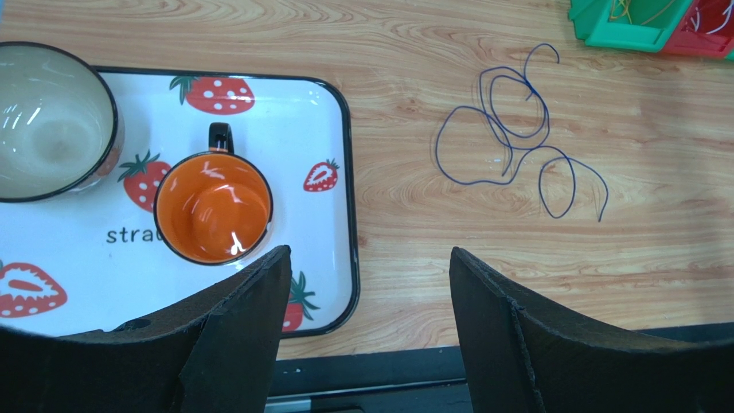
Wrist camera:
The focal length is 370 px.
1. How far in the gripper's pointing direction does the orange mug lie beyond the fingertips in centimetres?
15.1 centimeters
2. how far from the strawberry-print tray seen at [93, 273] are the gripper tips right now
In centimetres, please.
31.5 centimeters
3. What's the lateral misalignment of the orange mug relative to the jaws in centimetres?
Left: 15.4 centimeters
